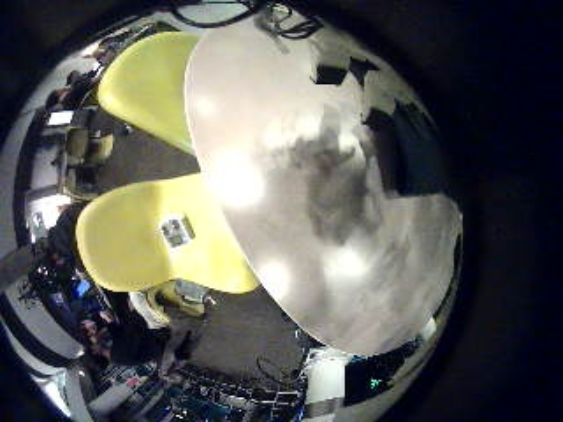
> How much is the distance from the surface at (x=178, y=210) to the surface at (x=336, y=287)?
Roughly 23.1 in.
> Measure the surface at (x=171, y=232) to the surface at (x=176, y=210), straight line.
Roughly 4.3 in.
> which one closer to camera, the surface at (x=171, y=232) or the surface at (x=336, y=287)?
The surface at (x=336, y=287).
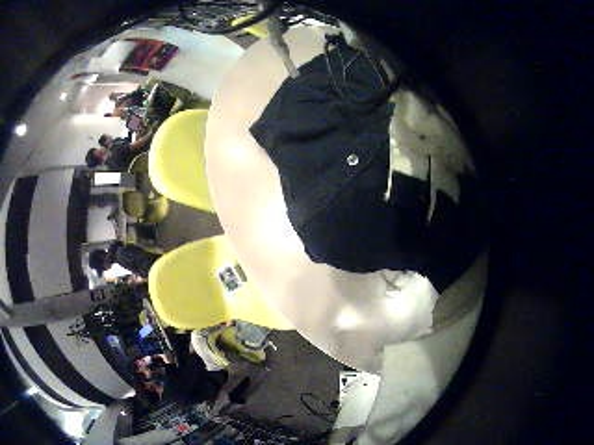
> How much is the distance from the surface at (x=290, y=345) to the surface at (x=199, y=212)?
Roughly 71.1 in.
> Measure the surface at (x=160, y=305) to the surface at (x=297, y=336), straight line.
Roughly 43.1 in.
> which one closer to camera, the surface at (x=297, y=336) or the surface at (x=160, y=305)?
The surface at (x=160, y=305).
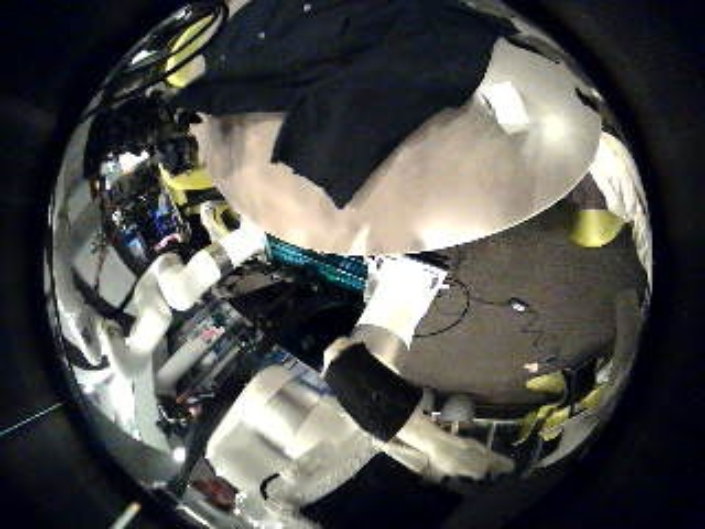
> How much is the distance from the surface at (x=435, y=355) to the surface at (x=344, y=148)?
Roughly 78.2 in.
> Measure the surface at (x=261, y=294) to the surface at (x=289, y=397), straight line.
Roughly 15.0 in.
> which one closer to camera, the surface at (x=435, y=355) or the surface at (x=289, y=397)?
The surface at (x=289, y=397).
